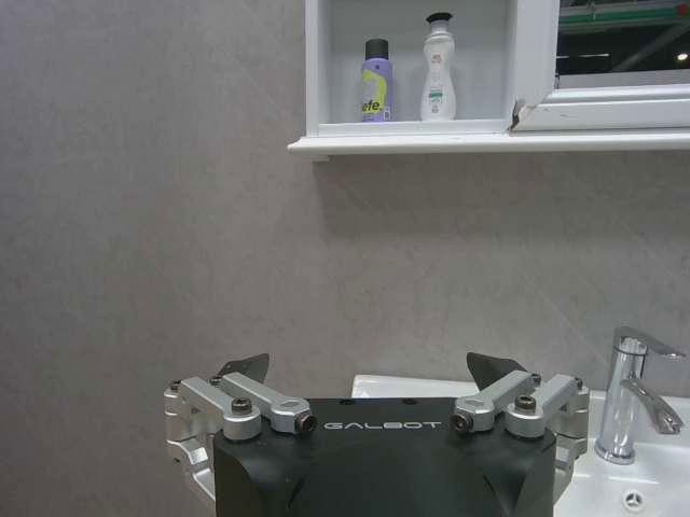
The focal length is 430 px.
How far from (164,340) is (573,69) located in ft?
2.61

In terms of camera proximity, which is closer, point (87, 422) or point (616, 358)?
point (616, 358)

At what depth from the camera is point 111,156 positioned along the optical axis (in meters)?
0.76

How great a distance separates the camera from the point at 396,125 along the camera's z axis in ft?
1.85

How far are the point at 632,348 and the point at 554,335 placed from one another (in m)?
0.12

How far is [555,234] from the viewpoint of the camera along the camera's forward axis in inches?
25.27

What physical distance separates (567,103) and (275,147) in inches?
17.09

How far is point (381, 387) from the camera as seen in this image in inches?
27.65

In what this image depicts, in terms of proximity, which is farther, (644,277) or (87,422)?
(87,422)

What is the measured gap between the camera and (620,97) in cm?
50.1

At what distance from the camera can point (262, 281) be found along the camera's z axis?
2.433ft

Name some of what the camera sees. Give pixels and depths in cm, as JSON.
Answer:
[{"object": "white bottle", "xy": [439, 70], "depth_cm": 57.1}, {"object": "purple bottle", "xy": [376, 82], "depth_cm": 60.2}]

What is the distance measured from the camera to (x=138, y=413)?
827mm

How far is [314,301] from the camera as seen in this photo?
0.73 m

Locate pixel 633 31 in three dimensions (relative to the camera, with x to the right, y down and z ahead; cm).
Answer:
(35.7, -29.0, 52.1)

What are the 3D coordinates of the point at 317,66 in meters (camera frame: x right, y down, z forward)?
(-0.042, -0.276, 0.586)

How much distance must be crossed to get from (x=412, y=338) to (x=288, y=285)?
23.0 cm
